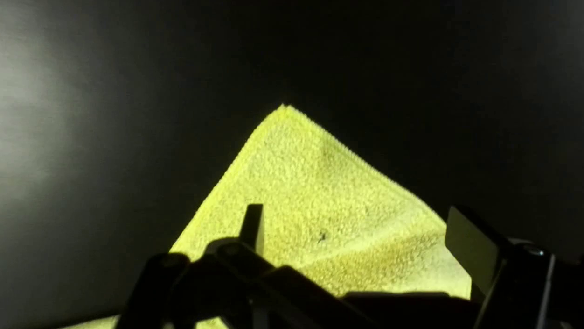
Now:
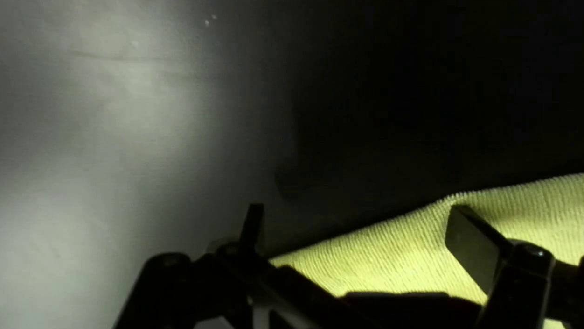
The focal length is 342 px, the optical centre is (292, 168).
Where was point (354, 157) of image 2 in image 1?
[71, 267]
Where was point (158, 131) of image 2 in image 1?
out of view
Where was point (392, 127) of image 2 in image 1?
[96, 252]
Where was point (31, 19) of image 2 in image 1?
out of view
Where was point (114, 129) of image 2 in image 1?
out of view
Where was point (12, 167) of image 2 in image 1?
out of view
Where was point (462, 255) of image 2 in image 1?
on the gripper
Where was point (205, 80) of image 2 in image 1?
out of view
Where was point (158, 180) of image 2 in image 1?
out of view
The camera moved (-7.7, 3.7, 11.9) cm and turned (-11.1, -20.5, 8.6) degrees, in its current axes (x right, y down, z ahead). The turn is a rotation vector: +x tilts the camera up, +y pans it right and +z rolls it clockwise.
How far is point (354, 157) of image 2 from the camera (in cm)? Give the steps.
Match in image 1: (71, 267)
Lens distortion: small
Corrected for the turn = (71, 267) rotated by (11.1, 20.5, -8.6) degrees = (231, 208)
Shift in x = 231 - 354 = -123 px
Pixels from centre = 231 - 292 = -61 px
Depth = (focal length · move right - pixels from centre · move ahead) / shift = (342 · (-7.7) - (-61) · 11.9) / (-123) = (-2633.4 - (-725.9)) / (-123) = -1907.5 / (-123) = 15.5 cm
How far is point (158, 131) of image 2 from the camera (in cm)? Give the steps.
Match in image 1: out of view, so can't triangulate
Depth by eye ≈ 15.9 cm
